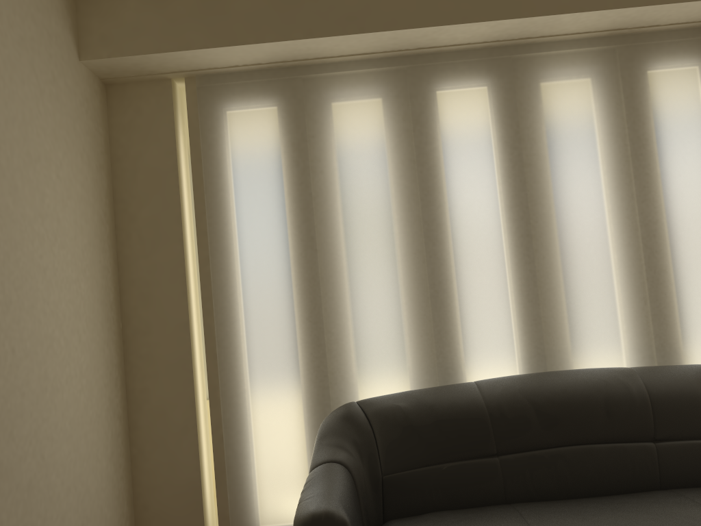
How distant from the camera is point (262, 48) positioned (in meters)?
2.95

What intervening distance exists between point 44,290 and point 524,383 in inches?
81.5

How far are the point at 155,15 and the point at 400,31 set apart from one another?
1.18 m

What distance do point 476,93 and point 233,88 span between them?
127 centimetres

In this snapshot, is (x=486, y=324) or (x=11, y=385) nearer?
(x=11, y=385)

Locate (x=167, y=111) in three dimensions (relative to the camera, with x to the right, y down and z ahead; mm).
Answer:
(-961, -792, 3185)

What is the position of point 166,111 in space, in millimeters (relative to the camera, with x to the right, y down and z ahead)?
(-965, -792, 3186)

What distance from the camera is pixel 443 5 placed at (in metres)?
2.89

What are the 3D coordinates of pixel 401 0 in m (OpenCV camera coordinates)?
(0.24, -1.25, 2.90)

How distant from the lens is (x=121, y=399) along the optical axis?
9.93 ft

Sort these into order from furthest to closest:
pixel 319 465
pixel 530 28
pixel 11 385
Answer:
pixel 530 28 > pixel 319 465 > pixel 11 385

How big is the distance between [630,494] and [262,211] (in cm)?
211

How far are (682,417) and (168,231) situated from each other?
2.57 meters

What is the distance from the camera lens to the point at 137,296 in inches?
123

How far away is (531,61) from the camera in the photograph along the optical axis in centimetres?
316

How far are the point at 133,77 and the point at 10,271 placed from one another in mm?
1392

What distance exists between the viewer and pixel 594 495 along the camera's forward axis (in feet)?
8.43

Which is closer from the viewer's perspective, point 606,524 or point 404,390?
point 606,524

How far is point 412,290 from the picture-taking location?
10.1ft

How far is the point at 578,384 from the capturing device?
8.90ft

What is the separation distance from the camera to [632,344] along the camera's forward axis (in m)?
3.05

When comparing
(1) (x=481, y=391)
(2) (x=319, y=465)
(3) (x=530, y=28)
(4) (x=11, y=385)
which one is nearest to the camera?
(4) (x=11, y=385)

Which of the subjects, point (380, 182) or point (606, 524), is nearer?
point (606, 524)
